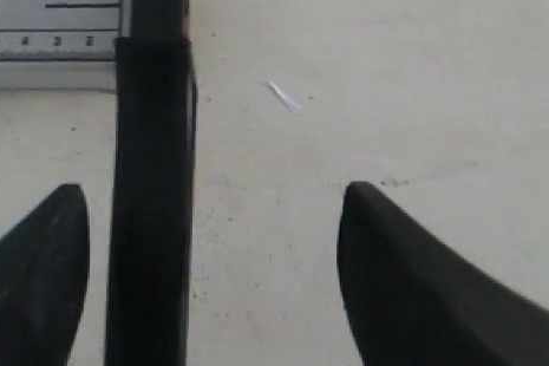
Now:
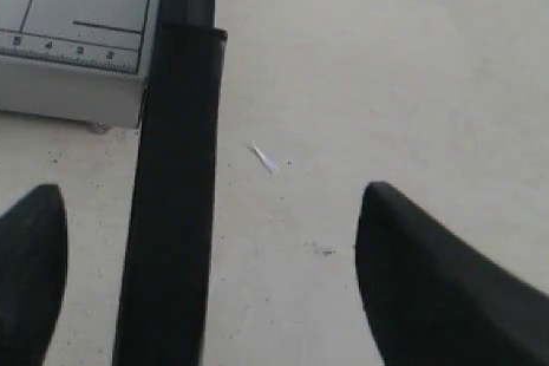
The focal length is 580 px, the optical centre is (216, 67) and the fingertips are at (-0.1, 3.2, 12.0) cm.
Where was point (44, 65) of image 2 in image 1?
[23, 65]
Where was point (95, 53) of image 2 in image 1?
[73, 41]
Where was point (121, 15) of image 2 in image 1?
out of view
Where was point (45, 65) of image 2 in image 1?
[23, 64]
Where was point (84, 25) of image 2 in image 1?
[57, 7]
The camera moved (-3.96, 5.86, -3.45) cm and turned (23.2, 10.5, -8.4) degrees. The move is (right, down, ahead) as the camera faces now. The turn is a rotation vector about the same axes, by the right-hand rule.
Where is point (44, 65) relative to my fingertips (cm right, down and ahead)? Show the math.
Same point in image 1: (23, 65)
Lens distortion: small
Without the rotation = (23, 65) rotated by (-23.2, -10.5, 8.4) degrees = (-143, 280)
Disparity in y = 280 - 65 = 215 px
Pixels from centre = 280 - 67 = 213 px
Depth = (focal length * move down - pixels from centre * move ahead) / disparity = (580 * 5.86 - 213 * (-3.45)) / 215 = (3398.8 - (-734.85)) / 215 = 4133.65 / 215 = 19.2 cm
Right of the camera = (x - centre x) * depth / focal length = (44 - 216) * 19.2 / 580 = -5.7 cm
Down from the camera = (y - centre y) * depth / focal length = (65 - 67) * 19.2 / 580 = -0.1 cm
Offset = (right, down, depth) - fingertips = (-5.7, -0.1, 19.2) - (-0.1, 3.2, 12.0) = (-5.6, -3.3, 7.2) cm
Would the fingertips close on that exact spot? no
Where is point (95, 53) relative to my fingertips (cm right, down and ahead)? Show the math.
Same point in image 1: (73, 41)
Lens distortion: small
Without the rotation = (73, 41) rotated by (-23.2, -10.5, 8.4) degrees = (-73, 259)
Disparity in y = 259 - 53 = 206 px
Pixels from centre = 259 - 67 = 192 px
Depth = (focal length * move down - pixels from centre * move ahead) / disparity = (580 * 5.86 - 192 * (-3.45)) / 206 = (3398.8 - (-662.4)) / 206 = 4061.2 / 206 = 19.7 cm
Right of the camera = (x - centre x) * depth / focal length = (95 - 216) * 19.7 / 580 = -4.1 cm
Down from the camera = (y - centre y) * depth / focal length = (53 - 67) * 19.7 / 580 = -0.5 cm
Offset = (right, down, depth) - fingertips = (-4.1, -0.5, 19.7) - (-0.1, 3.2, 12.0) = (-4.0, -3.7, 7.7) cm
Would the fingertips close on that exact spot? no
